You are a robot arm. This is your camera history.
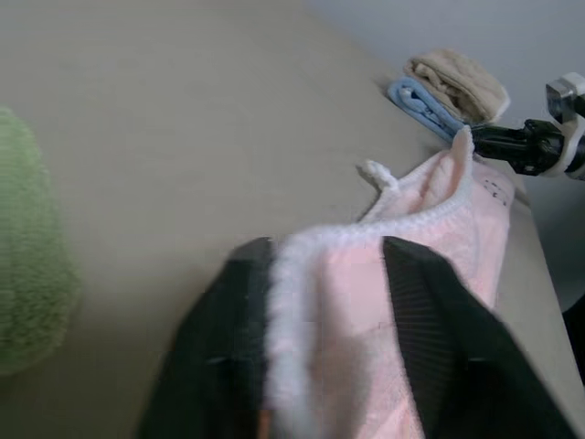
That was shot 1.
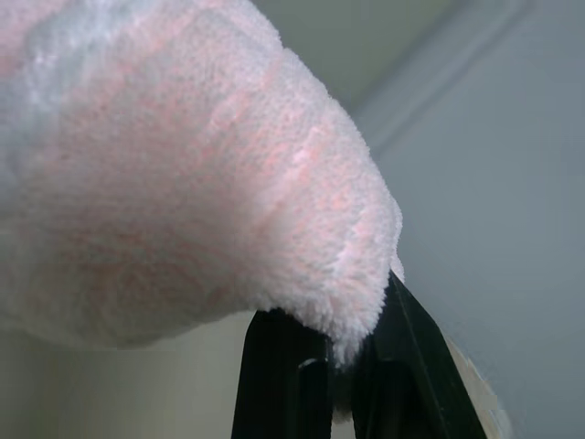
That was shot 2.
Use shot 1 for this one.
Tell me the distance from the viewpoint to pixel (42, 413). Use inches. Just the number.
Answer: 3.4
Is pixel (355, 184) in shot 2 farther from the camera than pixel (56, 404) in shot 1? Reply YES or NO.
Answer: NO
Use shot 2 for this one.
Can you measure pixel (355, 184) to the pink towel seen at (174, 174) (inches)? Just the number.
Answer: 1.2
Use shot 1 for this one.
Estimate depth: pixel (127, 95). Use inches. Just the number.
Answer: 7.9
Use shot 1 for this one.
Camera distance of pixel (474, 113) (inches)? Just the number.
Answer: 20.9
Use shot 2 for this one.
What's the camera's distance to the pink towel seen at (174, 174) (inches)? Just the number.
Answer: 2.3
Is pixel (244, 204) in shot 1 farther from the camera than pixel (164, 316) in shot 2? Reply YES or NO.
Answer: YES
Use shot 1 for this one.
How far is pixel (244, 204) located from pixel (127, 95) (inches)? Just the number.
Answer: 3.7
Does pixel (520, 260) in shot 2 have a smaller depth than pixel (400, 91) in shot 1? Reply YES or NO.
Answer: NO
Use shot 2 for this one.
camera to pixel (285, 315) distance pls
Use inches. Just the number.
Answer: 2.4
